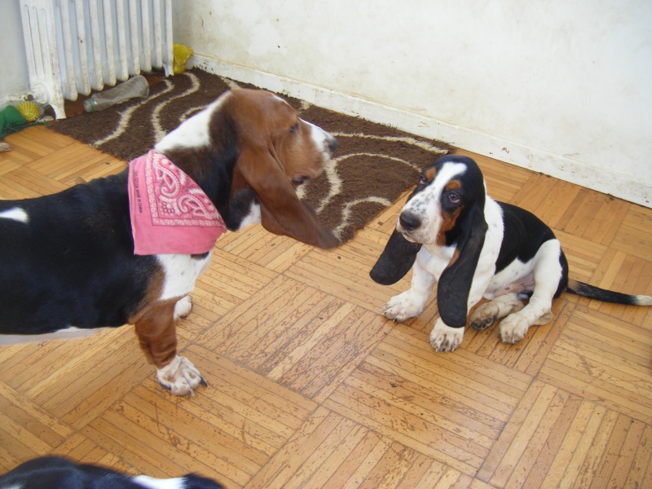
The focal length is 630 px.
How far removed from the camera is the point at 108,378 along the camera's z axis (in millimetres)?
2250

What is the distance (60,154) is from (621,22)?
124 inches

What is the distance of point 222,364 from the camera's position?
2330 millimetres

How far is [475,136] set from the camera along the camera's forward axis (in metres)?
3.94

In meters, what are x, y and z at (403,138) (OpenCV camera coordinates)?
(0.50, -0.69, 4.04)

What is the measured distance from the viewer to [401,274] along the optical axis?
2.42 metres

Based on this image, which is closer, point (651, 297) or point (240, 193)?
point (240, 193)

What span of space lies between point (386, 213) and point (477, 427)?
1410 mm

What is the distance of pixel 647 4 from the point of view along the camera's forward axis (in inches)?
125

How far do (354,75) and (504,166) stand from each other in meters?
1.19

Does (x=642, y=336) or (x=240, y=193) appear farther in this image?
(x=642, y=336)

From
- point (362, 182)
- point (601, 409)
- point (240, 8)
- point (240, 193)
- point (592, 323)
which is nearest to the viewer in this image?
point (240, 193)

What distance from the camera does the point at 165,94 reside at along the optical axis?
4348 millimetres

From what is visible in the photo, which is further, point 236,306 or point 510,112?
point 510,112

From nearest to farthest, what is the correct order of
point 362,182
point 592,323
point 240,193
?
point 240,193, point 592,323, point 362,182

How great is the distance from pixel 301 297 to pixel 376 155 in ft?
4.70

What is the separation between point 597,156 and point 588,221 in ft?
1.58

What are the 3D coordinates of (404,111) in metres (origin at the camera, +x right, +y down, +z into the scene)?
(0.52, -0.88, 4.14)

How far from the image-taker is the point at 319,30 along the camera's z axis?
423cm

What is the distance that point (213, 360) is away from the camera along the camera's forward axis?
2.35 m

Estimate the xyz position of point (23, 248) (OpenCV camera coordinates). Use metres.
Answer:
(-0.82, 0.01, 1.69)

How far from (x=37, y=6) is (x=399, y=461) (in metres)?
3.20

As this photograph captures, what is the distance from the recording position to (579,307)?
2748mm
